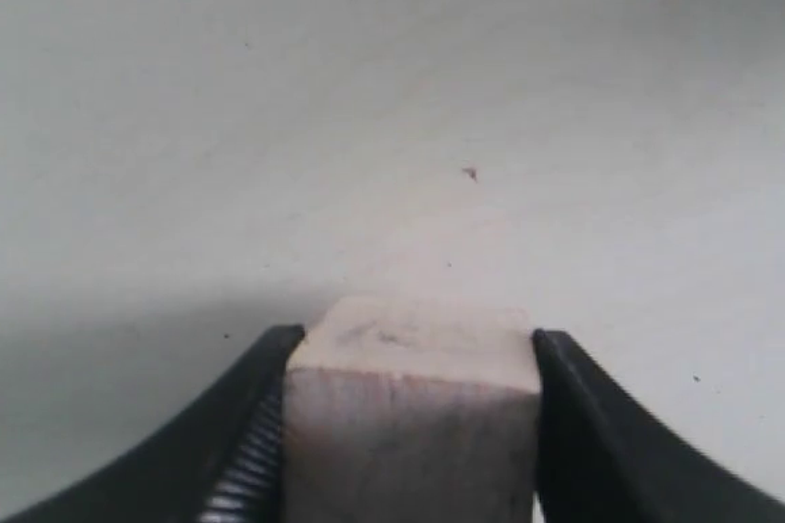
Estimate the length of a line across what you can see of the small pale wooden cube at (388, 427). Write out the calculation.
Physical span ≈ 3.6 cm
Edge pixels: (285, 425), (536, 430)
Span in the image = √((536 − 285)² + (430 − 425)²) = 251 px
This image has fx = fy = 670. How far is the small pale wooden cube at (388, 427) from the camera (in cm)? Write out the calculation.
Depth = focal length × physical span ÷ span in the image = 670 × 3.6 ÷ 251 = 9.6 cm
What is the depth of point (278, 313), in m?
0.155
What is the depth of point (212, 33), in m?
0.133
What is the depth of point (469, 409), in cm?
9.2
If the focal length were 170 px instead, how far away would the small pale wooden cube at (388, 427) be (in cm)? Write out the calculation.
Depth = focal length × physical span ÷ span in the image = 170 × 3.6 ÷ 251 = 2.4 cm
